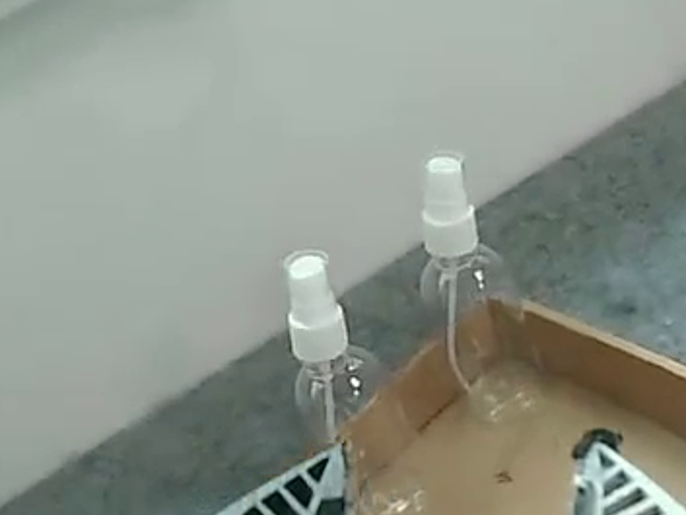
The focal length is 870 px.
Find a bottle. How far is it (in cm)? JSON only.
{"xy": [467, 276], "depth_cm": 38.6}
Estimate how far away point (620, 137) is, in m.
0.58
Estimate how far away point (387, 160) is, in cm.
52.8
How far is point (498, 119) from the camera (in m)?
0.55
